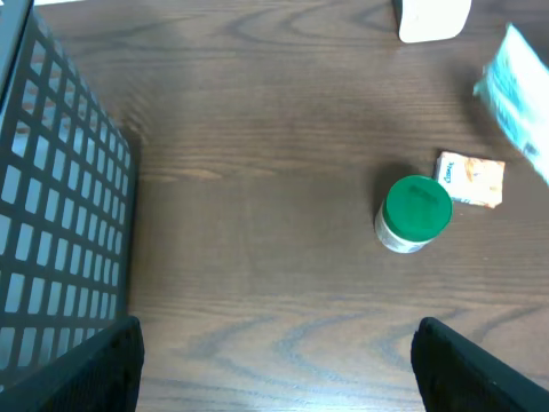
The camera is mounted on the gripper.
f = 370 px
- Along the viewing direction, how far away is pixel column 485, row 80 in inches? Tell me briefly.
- I'd estimate 14.6 in.
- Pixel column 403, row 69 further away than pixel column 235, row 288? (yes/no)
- Yes.
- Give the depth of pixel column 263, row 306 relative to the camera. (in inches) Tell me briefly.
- I'd estimate 17.3 in.
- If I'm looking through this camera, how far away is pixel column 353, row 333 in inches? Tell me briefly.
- I'd estimate 16.6 in.
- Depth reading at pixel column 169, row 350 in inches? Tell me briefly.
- Close to 17.1 in.
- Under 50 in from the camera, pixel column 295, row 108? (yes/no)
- Yes.
